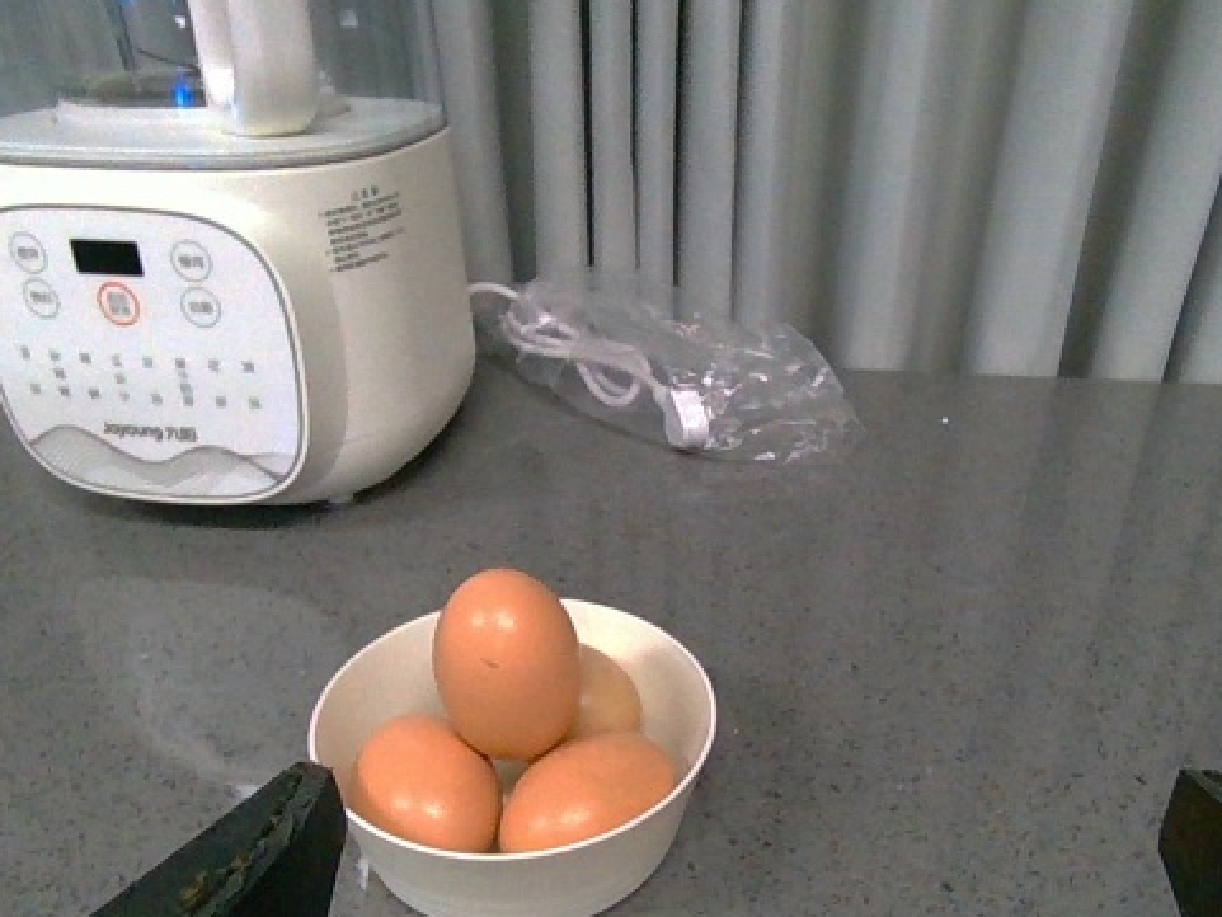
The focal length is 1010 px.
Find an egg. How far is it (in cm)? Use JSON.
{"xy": [506, 659], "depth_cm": 28.0}
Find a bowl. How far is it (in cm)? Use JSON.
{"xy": [489, 892], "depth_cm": 27.0}
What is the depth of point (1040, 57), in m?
0.61
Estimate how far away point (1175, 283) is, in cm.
66.9
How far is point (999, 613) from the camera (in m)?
0.44
